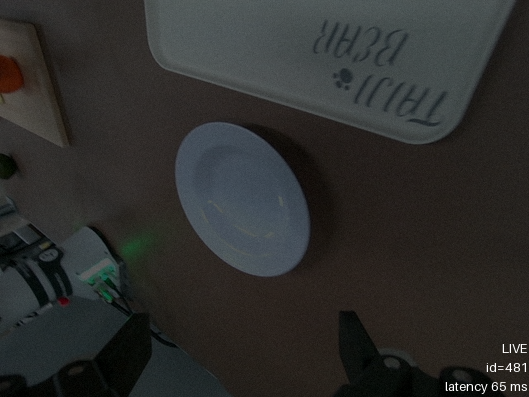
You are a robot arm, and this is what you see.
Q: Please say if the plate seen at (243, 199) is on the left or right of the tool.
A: Left.
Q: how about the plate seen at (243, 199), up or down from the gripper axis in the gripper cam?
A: Up.
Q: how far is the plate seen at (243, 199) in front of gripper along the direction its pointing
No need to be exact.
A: About 29 centimeters.
